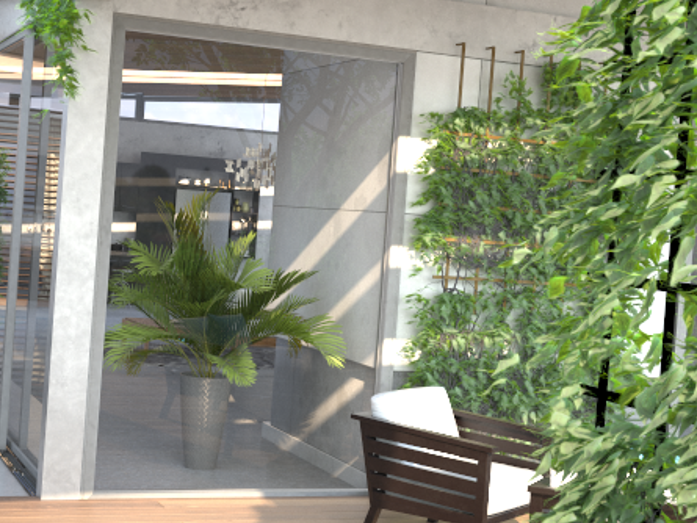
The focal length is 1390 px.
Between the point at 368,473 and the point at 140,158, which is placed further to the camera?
the point at 140,158

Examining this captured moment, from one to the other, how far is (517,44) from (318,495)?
9.72ft

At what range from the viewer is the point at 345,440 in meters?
8.22

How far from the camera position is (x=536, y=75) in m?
8.54

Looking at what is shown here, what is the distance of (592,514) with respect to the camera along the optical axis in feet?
8.76

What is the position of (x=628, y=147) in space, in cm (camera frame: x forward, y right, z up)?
(259, 53, 21)

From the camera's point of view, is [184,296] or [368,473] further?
[184,296]

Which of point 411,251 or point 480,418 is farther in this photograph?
point 411,251

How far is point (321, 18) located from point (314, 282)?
1527 millimetres

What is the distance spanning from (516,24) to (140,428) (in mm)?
3290

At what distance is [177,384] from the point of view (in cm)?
781

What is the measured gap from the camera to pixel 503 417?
8403mm

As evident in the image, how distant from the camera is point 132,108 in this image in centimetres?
762

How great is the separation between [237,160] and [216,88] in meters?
0.42

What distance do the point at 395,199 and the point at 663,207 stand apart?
576 centimetres

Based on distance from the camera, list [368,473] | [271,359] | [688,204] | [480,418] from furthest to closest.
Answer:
[271,359]
[480,418]
[368,473]
[688,204]

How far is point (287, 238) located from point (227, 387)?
3.00 ft

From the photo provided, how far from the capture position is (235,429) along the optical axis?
796 cm

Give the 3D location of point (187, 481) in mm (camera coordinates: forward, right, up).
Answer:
(7867, -910, -1241)

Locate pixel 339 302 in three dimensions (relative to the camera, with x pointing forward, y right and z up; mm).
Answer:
(8152, -55, -243)

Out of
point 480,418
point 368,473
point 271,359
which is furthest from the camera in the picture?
point 271,359

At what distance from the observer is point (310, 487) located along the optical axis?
815 cm

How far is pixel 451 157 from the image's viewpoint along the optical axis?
26.8ft
